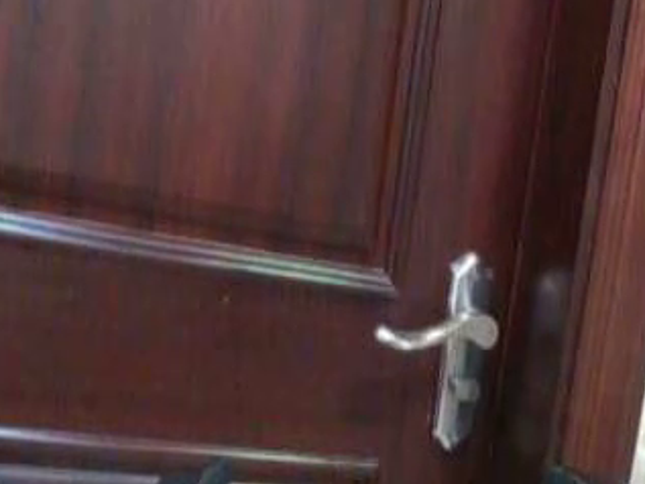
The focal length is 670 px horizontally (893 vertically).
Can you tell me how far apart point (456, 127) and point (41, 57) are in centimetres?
36.0

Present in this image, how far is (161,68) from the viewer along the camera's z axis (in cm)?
56.4

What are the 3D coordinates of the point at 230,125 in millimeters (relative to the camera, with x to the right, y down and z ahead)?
(-77, -75, 579)

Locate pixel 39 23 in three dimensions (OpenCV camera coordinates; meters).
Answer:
(-0.225, -0.131, 0.545)

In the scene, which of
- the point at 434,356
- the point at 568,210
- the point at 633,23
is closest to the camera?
the point at 633,23

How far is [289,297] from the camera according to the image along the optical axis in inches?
23.62

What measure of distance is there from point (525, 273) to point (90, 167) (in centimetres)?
39.5

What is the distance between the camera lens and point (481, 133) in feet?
2.031

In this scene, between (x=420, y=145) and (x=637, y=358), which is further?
(x=420, y=145)

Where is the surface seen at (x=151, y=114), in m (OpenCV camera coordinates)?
(-0.142, -0.080, 0.566)

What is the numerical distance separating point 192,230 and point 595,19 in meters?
0.375

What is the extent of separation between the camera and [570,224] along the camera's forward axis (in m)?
0.567

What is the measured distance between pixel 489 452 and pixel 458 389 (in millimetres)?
61

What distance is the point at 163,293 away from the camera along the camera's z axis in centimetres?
58.0

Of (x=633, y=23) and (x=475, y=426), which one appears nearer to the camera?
(x=633, y=23)

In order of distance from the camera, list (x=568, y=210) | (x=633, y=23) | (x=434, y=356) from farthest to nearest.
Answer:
(x=434, y=356)
(x=568, y=210)
(x=633, y=23)

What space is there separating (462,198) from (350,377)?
0.541ft

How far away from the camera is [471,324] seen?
1.925 feet

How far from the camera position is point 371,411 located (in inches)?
24.66

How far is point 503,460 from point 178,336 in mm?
314

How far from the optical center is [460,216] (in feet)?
2.046

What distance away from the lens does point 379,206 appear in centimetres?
60.9

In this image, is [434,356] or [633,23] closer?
[633,23]
